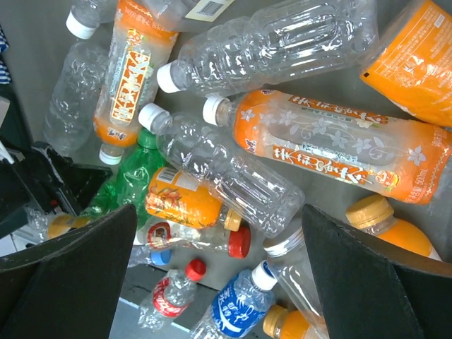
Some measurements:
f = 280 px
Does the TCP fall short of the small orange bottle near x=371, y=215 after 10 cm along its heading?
no
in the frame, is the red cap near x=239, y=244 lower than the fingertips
yes
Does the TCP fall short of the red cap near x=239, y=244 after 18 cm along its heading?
no
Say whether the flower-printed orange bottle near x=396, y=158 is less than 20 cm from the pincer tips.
yes
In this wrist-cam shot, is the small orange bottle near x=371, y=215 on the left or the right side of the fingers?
right
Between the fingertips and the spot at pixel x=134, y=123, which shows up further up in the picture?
the spot at pixel x=134, y=123
